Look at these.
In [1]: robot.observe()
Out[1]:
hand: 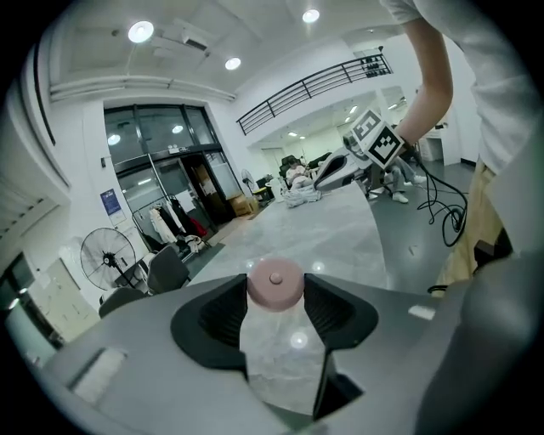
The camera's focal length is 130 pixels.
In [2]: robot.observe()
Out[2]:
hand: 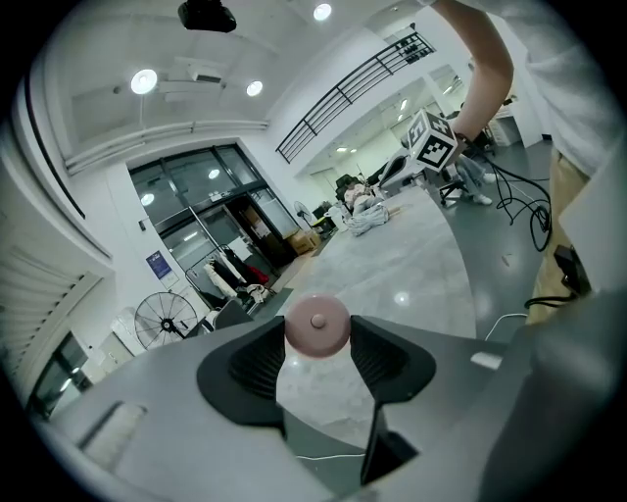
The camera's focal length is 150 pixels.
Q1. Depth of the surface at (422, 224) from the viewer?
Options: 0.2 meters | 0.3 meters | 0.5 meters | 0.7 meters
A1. 0.5 meters

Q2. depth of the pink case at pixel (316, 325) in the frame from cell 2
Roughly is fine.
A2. 0.1 meters

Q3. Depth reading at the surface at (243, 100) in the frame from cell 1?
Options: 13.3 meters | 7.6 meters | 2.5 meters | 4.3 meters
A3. 4.3 meters

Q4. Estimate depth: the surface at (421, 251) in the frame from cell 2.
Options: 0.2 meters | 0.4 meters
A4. 0.4 meters

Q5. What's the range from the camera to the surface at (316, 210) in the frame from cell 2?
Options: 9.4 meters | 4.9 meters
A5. 4.9 meters

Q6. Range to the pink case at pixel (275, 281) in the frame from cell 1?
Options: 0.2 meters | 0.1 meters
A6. 0.1 meters

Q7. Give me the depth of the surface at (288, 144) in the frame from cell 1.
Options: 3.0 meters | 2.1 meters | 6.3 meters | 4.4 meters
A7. 6.3 meters

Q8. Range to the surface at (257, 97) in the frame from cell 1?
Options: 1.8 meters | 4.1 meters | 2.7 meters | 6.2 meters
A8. 4.1 meters

